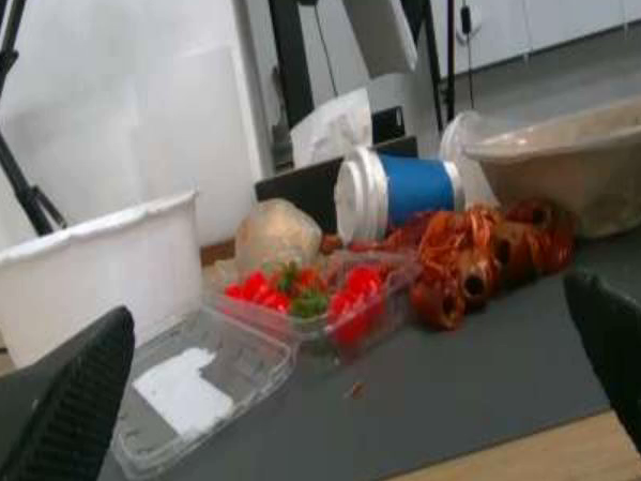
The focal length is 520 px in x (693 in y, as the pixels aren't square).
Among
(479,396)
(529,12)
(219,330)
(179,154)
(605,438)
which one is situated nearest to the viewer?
(605,438)

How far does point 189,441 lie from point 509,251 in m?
0.23

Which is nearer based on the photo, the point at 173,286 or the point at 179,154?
the point at 173,286

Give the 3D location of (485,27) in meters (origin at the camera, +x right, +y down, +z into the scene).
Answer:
(0.807, -0.778, 2.593)

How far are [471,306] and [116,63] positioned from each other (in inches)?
25.50

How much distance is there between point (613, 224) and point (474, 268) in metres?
0.14

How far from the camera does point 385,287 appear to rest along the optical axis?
32.5cm

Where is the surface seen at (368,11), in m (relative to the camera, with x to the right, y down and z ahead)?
(0.133, -0.468, 1.445)

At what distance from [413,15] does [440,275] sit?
1114mm

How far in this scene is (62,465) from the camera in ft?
0.28

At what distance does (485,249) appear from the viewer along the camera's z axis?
1.170ft

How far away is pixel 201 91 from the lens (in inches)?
29.76

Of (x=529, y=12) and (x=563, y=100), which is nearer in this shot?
(x=529, y=12)

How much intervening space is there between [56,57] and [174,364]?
0.57 m

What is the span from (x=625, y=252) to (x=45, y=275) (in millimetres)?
445

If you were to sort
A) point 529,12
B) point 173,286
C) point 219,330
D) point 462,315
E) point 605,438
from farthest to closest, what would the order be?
point 529,12
point 173,286
point 219,330
point 462,315
point 605,438

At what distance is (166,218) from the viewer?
0.47 m

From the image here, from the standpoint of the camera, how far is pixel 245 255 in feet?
1.76

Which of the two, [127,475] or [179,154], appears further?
[179,154]

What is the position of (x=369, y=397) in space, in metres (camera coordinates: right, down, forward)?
(0.027, 0.063, 0.278)

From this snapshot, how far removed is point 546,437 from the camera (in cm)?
21.2

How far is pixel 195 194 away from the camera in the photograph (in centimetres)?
51.2

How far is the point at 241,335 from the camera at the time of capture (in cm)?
36.0
